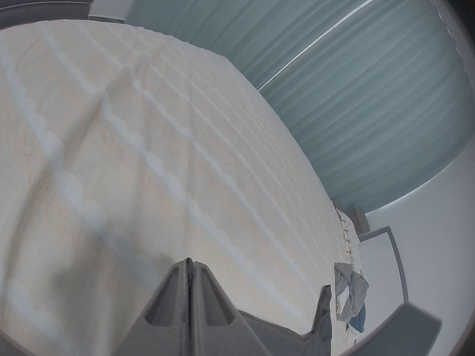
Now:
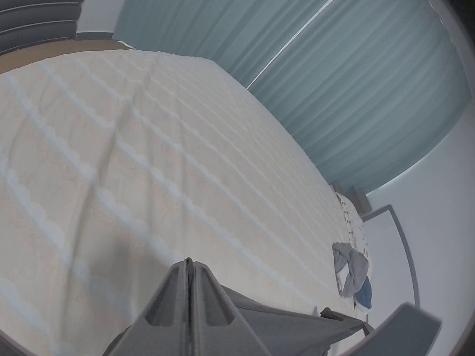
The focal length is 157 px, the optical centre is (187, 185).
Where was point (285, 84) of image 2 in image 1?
[297, 93]
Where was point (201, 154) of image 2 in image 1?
[213, 146]
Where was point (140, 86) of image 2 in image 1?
[146, 59]
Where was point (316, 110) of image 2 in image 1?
[325, 122]
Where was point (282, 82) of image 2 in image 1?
[294, 90]
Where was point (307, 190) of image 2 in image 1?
[315, 204]
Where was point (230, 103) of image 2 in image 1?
[243, 100]
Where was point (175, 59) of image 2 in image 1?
[188, 46]
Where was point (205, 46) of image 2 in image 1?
[219, 44]
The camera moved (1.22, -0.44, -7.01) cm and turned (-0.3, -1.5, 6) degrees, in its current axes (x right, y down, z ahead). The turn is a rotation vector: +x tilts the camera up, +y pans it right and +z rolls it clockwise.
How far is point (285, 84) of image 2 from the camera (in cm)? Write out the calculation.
In image 1: (297, 93)
Lens distortion: too large to triangulate
Depth by eye ≈ 102.5 cm
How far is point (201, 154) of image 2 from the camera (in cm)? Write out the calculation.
In image 1: (213, 146)
Lens distortion: small
With the camera's turn undone = (213, 146) rotated by (0.3, 1.5, -6) degrees = (213, 142)
Disparity in x = 213 − 201 = 12 px
Pixels from centre = 213 − 187 = 26 px
Depth = (focal length × move right − pixels from centre × move ahead) / disparity = (157 × 1.22 − 26 × (-7.01)) / 12 = (191.54 − (-182.26)) / 12 = 373.8 / 12 = 31.2 cm
